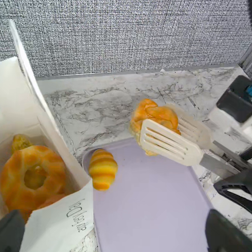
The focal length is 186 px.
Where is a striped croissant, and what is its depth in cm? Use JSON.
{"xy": [102, 169], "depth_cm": 41.6}
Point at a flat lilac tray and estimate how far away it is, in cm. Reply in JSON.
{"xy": [149, 217], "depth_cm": 40.6}
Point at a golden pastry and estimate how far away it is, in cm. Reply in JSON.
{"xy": [153, 116], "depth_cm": 29.0}
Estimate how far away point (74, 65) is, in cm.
65.7
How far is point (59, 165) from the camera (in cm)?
33.0
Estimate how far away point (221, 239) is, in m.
0.078
